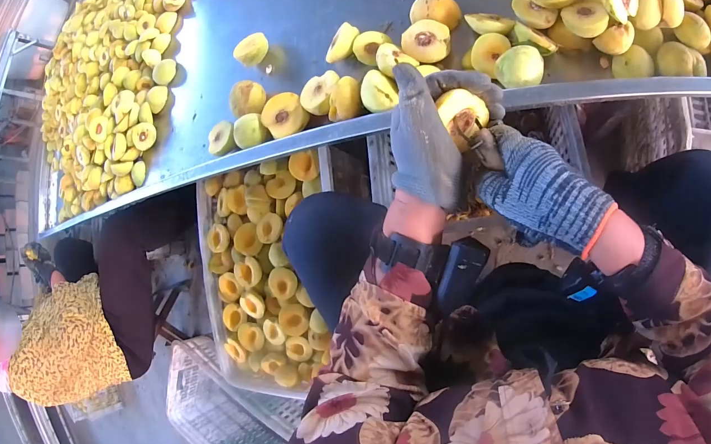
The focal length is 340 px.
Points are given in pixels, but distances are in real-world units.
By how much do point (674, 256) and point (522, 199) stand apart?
0.143 metres

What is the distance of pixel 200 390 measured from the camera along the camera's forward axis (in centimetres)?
97.9

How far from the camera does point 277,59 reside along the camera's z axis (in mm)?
525

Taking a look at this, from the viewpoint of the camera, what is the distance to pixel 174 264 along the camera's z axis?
3.923ft

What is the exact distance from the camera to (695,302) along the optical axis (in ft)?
0.542

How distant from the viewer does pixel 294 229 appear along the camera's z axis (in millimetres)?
427

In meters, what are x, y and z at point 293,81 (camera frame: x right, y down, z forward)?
(-0.102, -0.222, 0.507)

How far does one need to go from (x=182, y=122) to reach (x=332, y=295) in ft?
1.585

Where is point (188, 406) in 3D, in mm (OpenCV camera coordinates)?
(-575, 602, 925)

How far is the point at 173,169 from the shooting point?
0.628 m

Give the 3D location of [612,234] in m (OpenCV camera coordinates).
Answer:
(0.183, 0.009, 0.196)

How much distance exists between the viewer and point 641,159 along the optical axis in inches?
20.26

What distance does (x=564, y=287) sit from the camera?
263 millimetres

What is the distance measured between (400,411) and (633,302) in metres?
0.220

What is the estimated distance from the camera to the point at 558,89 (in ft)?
0.998

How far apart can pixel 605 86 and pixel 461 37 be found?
8.25 inches

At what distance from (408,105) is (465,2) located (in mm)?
291

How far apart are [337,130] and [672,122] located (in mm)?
536
